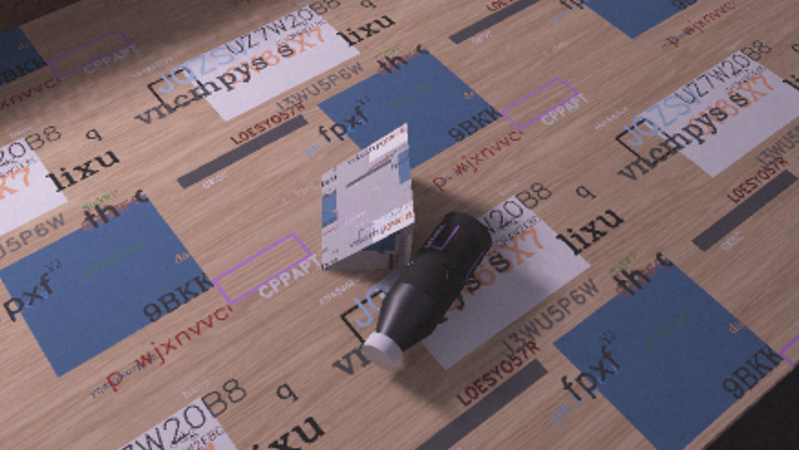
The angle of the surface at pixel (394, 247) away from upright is 0°.
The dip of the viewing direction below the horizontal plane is 54°.
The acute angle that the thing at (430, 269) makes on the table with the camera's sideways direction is 58°.
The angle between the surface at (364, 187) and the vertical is 48°.
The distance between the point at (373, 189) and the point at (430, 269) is 9.8 centimeters.
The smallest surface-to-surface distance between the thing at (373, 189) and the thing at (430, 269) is 0.5 centimeters.
